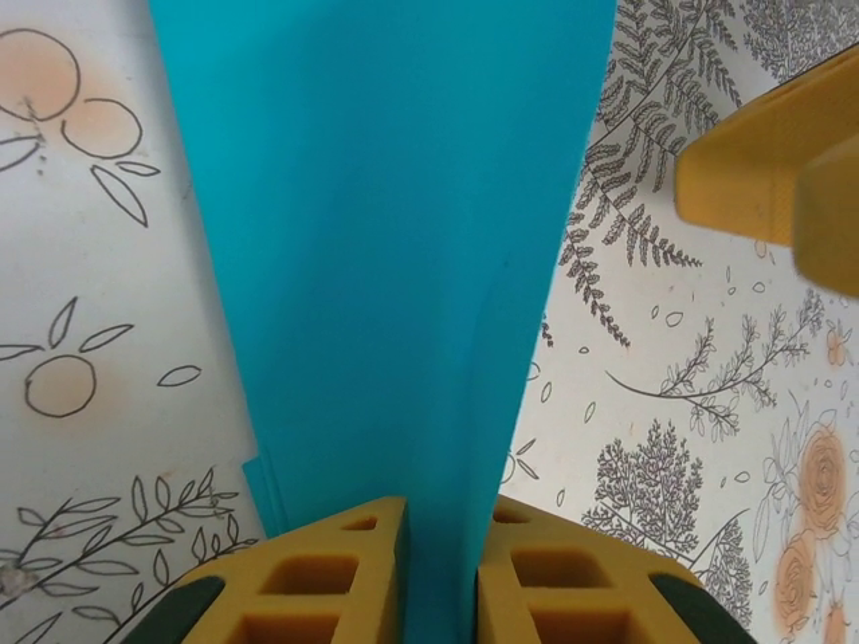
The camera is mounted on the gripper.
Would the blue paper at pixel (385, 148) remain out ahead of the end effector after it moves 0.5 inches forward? Yes.
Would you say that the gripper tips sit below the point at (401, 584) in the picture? No.
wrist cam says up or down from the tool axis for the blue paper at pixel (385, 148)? Up.
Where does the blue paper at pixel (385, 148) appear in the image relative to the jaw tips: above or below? Above.
